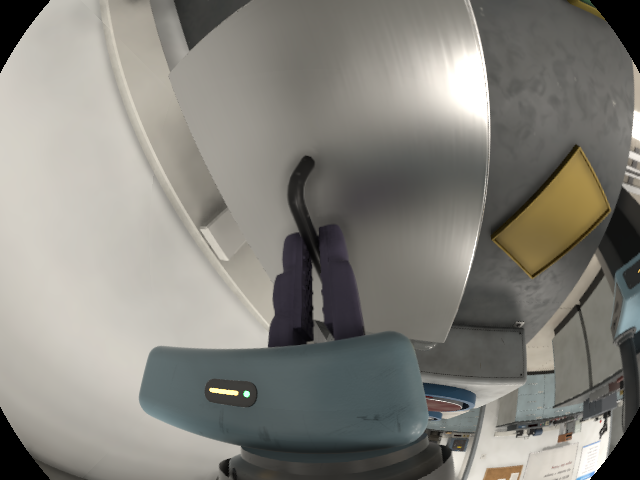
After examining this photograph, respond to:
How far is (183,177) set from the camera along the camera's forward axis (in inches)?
10.49

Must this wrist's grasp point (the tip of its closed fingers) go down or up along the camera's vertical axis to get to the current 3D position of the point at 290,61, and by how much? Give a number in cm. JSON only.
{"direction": "up", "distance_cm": 7.5}

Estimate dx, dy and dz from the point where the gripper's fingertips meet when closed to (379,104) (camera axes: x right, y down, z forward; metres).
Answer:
(0.023, -0.052, -0.048)

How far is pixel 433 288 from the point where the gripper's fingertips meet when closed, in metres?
0.079

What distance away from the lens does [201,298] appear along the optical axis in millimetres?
343

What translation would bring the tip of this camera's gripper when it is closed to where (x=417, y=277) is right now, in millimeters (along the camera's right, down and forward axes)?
(60, 24, 5)

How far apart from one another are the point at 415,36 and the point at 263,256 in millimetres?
179

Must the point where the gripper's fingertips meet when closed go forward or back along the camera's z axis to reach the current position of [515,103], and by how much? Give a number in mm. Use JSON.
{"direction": "forward", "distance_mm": 21}

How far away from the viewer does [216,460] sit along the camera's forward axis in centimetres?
30.3

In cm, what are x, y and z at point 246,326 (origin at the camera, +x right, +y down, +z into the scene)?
(-16.5, 19.4, 44.3)

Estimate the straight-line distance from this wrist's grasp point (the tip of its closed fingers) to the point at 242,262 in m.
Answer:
0.306

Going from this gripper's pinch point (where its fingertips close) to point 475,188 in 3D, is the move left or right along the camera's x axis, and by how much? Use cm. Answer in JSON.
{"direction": "right", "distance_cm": 6.6}

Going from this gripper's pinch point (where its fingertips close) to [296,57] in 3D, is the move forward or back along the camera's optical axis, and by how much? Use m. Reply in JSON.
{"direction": "back", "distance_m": 0.051}

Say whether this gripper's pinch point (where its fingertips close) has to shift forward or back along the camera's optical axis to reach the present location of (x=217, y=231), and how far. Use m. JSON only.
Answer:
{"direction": "forward", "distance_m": 0.186}

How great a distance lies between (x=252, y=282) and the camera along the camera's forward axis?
41.0cm

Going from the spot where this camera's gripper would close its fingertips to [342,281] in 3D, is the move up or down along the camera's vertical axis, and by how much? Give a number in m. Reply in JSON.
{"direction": "down", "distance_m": 0.017}

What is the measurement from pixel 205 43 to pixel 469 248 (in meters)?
0.180

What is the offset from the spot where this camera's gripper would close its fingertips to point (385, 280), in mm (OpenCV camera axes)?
(43, 28, 19)

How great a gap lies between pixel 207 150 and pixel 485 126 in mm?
155

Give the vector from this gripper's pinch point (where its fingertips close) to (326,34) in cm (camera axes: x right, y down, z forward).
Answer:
(0.2, -7.9, -6.1)
